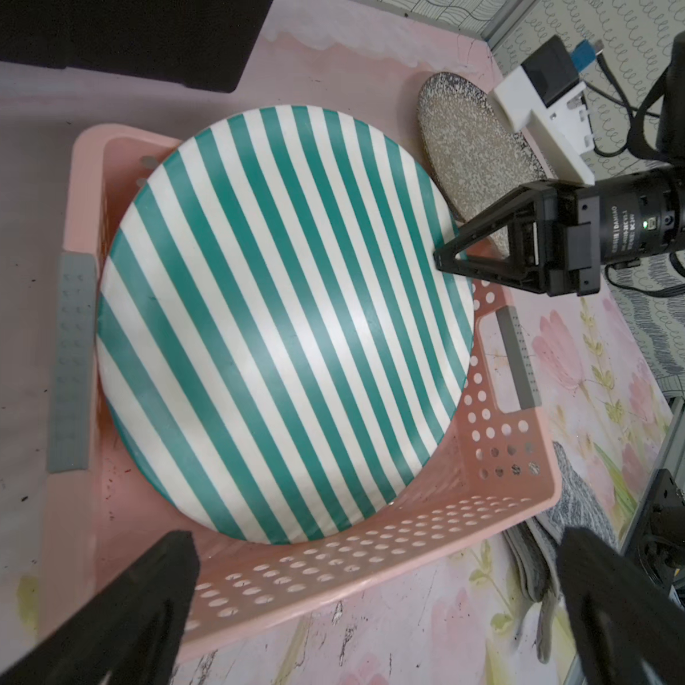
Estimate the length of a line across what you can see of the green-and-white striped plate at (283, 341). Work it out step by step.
Physical size ≈ 23.7 cm
Edge pixels: (232, 117), (333, 533)
Size in the image = √((333 - 232)² + (533 - 117)²) = 428 px
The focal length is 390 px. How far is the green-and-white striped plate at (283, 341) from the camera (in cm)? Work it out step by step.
Depth = focal length · physical size / size in the image = 390 · 23.7 / 428 = 21.6 cm
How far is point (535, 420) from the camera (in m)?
0.290
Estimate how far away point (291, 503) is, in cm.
23.2
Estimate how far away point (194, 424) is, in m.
0.201
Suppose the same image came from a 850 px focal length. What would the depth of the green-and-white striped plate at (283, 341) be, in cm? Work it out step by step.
Depth = focal length · physical size / size in the image = 850 · 23.7 / 428 = 47.1 cm
